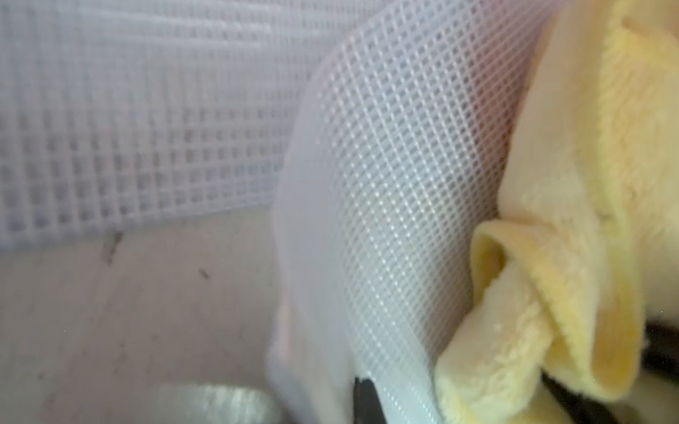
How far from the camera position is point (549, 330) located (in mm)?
91

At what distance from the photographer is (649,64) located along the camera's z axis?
0.265 feet

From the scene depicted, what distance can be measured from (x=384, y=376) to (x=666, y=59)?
0.323 feet

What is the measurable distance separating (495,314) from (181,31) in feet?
0.299

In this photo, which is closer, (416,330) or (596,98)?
(596,98)

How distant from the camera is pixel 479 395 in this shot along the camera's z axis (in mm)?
99

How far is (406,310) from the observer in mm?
105

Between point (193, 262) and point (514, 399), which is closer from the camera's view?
point (193, 262)

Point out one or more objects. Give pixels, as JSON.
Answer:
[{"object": "cloth", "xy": [593, 183]}]

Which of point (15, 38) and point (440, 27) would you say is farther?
point (440, 27)

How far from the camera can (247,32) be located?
6.6 centimetres

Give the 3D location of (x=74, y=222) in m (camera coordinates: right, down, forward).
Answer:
(-0.041, 0.001, 0.059)

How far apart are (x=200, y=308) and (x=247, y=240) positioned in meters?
0.015

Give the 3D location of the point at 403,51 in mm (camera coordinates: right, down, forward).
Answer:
(15, -35, 84)

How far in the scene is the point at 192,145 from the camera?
2.58 inches

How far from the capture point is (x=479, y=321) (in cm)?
10.1

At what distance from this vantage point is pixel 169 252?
0.068 meters

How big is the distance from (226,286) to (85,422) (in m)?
0.030
